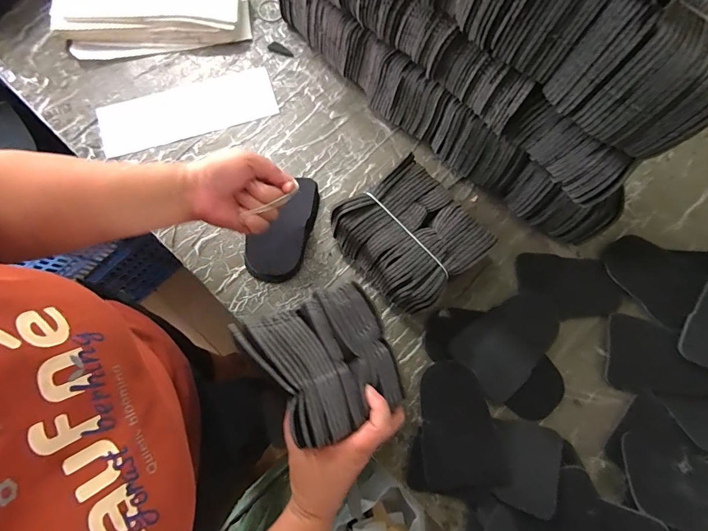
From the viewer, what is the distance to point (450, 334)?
1.587ft

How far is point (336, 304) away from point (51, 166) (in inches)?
11.40

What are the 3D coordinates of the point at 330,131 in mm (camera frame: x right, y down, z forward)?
(-35, -200, 557)

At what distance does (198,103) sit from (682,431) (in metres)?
0.775

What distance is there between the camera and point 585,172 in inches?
14.73

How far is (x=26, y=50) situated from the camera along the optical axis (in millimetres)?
571

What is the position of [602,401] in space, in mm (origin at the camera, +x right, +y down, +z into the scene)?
(312, 170, 470)

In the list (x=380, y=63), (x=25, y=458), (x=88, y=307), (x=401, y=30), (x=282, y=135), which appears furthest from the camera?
(x=282, y=135)

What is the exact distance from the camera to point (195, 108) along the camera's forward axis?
55.5 centimetres

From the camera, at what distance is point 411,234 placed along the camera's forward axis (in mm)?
429

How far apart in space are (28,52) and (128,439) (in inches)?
25.42

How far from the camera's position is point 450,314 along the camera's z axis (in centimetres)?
49.1

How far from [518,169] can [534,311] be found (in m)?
0.183

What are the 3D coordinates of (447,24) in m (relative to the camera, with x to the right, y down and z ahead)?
(0.098, -0.253, 0.389)

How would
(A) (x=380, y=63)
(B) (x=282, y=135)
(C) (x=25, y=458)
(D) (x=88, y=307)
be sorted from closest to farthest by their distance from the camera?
(C) (x=25, y=458), (D) (x=88, y=307), (A) (x=380, y=63), (B) (x=282, y=135)

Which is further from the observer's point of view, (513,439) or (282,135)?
(282,135)

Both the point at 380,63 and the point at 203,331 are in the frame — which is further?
the point at 203,331

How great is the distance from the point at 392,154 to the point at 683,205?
0.418 m

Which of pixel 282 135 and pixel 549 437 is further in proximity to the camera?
pixel 282 135

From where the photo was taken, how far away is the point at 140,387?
26.9 centimetres

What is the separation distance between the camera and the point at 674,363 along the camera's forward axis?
470 millimetres

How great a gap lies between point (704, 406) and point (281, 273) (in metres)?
0.550

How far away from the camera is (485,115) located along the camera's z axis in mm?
424
